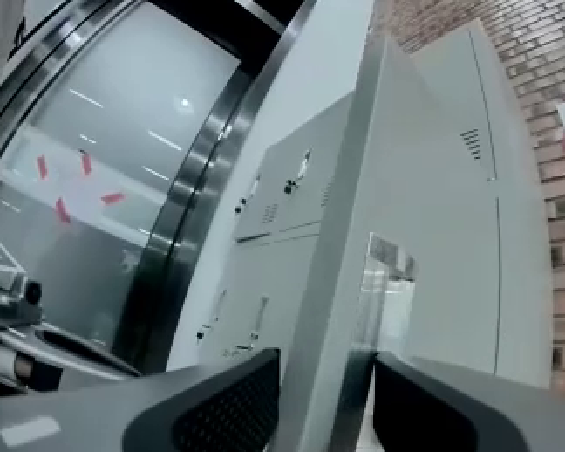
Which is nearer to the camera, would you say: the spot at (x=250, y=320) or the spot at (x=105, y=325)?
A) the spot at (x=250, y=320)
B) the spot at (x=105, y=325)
A
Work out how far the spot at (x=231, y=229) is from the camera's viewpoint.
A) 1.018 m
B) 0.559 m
A
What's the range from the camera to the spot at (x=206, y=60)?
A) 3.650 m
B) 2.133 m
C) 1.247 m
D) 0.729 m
C
